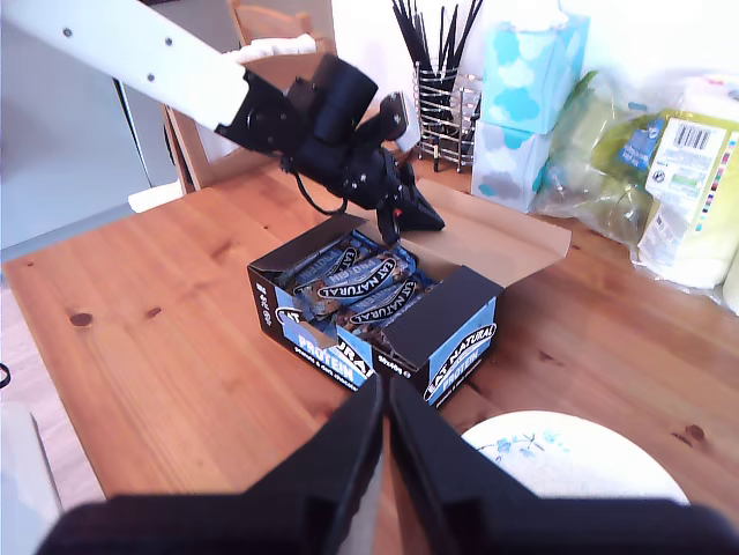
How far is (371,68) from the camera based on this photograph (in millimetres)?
1106

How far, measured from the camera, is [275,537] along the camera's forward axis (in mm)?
52

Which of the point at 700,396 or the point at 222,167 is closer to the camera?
the point at 700,396

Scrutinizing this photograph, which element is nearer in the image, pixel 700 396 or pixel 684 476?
pixel 684 476

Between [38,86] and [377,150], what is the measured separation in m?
1.904

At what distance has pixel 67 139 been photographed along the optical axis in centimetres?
202.2

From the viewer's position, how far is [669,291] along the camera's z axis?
628 millimetres

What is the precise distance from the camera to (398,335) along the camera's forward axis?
459 mm

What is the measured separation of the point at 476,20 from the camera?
2.703ft

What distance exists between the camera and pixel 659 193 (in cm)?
57.1

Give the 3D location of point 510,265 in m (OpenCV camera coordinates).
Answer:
(0.139, -0.016, 0.543)

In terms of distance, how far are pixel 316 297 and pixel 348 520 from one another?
0.447 meters

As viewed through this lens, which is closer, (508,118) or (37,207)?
(508,118)

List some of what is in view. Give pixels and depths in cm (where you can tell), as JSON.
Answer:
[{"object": "wire utensil holder", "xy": [446, 109]}, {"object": "carton box", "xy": [381, 305], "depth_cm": 52.4}]

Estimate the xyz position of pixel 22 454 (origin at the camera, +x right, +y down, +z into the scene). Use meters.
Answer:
(-0.327, 0.161, 0.482)

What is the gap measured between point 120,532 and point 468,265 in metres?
0.503

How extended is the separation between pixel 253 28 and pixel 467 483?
1.322m

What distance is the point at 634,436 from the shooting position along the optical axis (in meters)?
0.475
